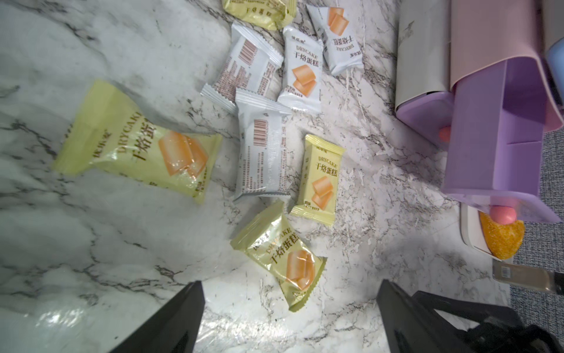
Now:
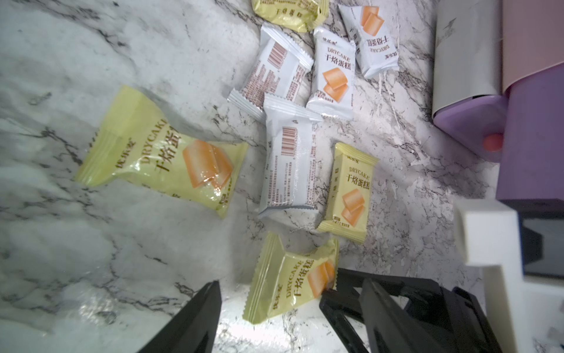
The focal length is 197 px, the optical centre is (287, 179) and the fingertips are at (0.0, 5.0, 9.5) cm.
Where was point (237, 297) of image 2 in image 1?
[216, 277]
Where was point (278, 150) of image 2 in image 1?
[251, 140]
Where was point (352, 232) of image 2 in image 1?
[321, 215]
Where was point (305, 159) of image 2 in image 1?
[276, 149]
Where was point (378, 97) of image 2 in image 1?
[345, 92]
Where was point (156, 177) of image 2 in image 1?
[133, 166]
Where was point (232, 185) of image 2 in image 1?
[208, 174]
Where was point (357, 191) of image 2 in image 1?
[326, 178]
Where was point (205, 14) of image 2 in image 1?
[175, 11]
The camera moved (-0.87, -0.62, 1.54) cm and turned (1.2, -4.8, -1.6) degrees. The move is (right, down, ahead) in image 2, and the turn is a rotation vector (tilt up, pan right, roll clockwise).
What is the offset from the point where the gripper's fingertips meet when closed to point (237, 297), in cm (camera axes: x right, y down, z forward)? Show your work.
Match in image 1: (216, 277)
Lens distortion: small
Corrected for the turn = (216, 277) rotated by (-1.2, 4.8, 1.6) degrees = (231, 278)
Shift in y = 278 − 297 = -19 px
Pixels from centre = 278 − 179 = 99 px
Depth = (focal length × move down − pixels from centre × move ahead) ÷ shift = (197 × (-0.62) − 99 × 1.54) ÷ (-19) = (-122.14 − 152.46) ÷ (-19) = -274.6 ÷ (-19) = 14.5 cm
Right of the camera ≈ -3.7 cm
Down from the camera ≈ 8.1 cm
From the fingertips = (right, down, depth) − fingertips = (-3.7, 8.1, 14.5) − (0.0, 5.0, 9.5) = (-3.7, 3.1, 5.0) cm
Would the fingertips close on that exact spot? no
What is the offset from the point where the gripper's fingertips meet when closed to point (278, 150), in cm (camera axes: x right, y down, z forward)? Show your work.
Match in image 1: (251, 140)
Lens distortion: small
Corrected for the turn = (251, 140) rotated by (-1.2, 4.8, 1.6) degrees = (269, 144)
Shift in x = 269 − 278 = -9 px, too small to triangulate
Depth by eye ≈ 14.5 cm
Right of the camera = (x − centre x) × depth ÷ focal length = (278 − 287) × 14.5 ÷ 197 = -0.7 cm
Down from the camera = (y − centre y) × depth ÷ focal length = (150 − 179) × 14.5 ÷ 197 = -2.1 cm
From the fingertips = (right, down, depth) − fingertips = (-0.7, -2.1, 14.5) − (0.0, 5.0, 9.5) = (-0.7, -7.1, 5.0) cm
Would the fingertips close on that exact spot? no
